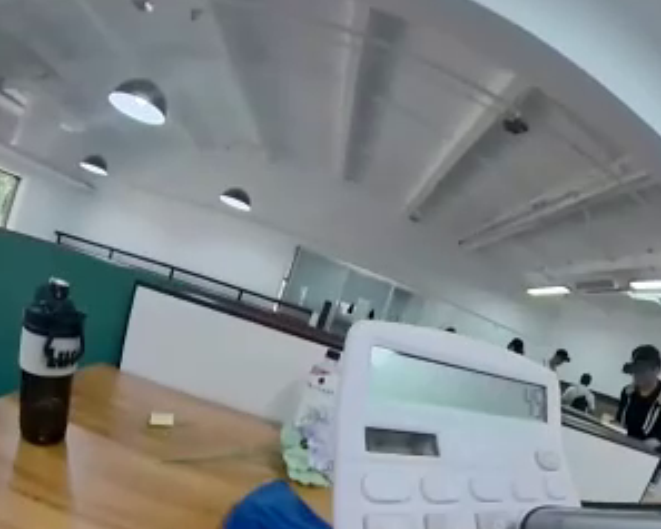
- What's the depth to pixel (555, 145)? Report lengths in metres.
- 2.96 metres or so.
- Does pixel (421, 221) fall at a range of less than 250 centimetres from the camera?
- no
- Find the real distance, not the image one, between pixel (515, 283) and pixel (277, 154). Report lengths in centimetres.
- I get 465 centimetres.
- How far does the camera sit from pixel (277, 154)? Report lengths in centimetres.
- About 593 centimetres.
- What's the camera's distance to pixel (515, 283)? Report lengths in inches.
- Approximately 216 inches.
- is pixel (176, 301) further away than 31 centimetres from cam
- yes
